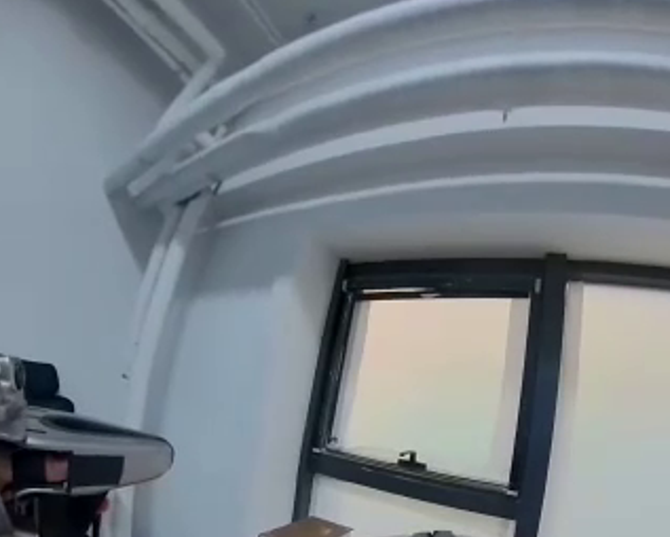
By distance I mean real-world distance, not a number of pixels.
The straight-line distance between point <601, 237> and point <442, 459> is 93.8 cm.
The straight-line distance between point <402, 119> and point <201, 193> is 105.5 cm.
The straight-line distance between point <373, 159> and point <620, 512> is 145.9 cm.
The depth of point <201, 193> is 162.3 cm.
Along the camera's viewing axis, point <442, 459> is 93.9 cm out.
The difference in camera distance, point <373, 159> minus point <402, 119>, is 25.0 cm.
In this image, the depth of point <620, 512> is roughly 49.4 cm.
From the lens, point <620, 305> is about 81.1 cm away.
